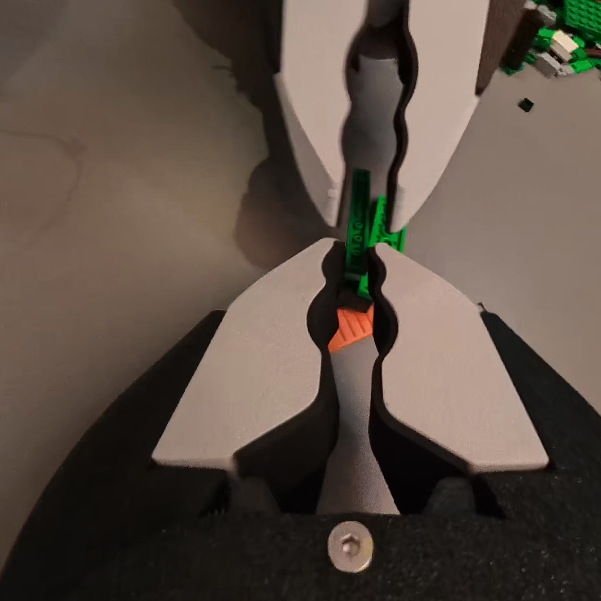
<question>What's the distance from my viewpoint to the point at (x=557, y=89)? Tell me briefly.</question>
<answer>About 246 mm.</answer>
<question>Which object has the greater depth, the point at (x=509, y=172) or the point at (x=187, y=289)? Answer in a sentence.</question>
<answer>I think the point at (x=509, y=172).</answer>
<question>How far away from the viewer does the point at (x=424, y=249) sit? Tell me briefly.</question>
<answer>Estimated at 184 mm.</answer>
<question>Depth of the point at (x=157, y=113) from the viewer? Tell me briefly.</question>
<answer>Somewhere near 188 mm.</answer>
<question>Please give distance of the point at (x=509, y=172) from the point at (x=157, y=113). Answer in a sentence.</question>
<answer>I'd say 190 mm.</answer>
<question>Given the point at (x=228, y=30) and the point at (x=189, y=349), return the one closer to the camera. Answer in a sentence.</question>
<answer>The point at (x=189, y=349) is the nearer one.</answer>
